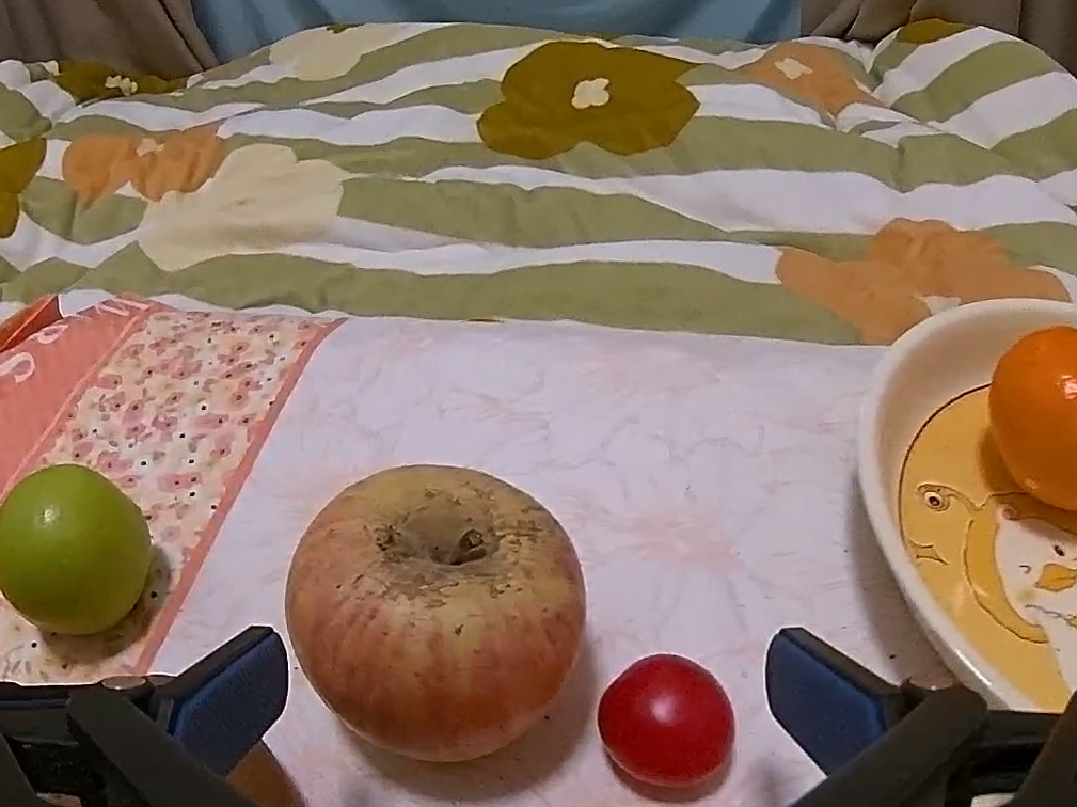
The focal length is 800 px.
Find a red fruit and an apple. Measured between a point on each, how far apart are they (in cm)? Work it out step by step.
Red fruit: pixel (665, 721), depth ≈ 17.7 cm
Apple: pixel (436, 608), depth ≈ 16.2 cm
Offset across the image ≈ 6.0 cm
Depth offset = 17.7 - 16.2 = 1.5 cm
Straight-line distance = sqrt(offset across the image^2 + depth offset^2) = sqrt(6.0^2 + 1.5^2) = 6.2 cm
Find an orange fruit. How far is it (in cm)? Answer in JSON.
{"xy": [1071, 416], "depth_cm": 19.9}
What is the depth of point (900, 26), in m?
0.998
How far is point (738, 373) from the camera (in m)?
0.294
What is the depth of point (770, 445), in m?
0.266
